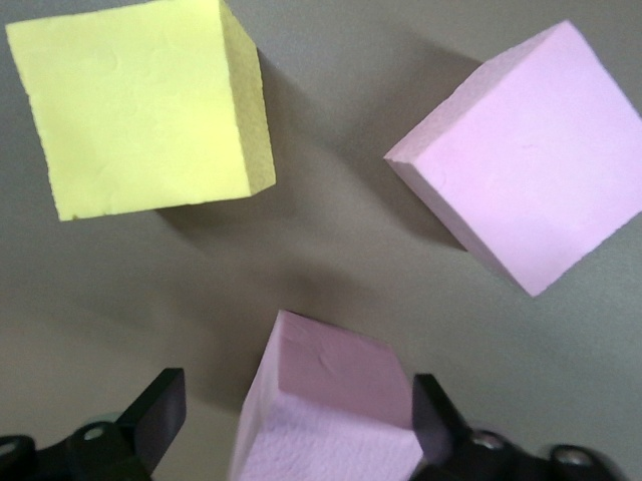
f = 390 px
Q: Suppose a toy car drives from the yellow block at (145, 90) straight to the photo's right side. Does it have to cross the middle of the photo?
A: yes
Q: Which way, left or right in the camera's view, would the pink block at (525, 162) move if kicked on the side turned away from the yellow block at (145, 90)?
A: left
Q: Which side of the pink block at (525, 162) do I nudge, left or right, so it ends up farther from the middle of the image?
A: left
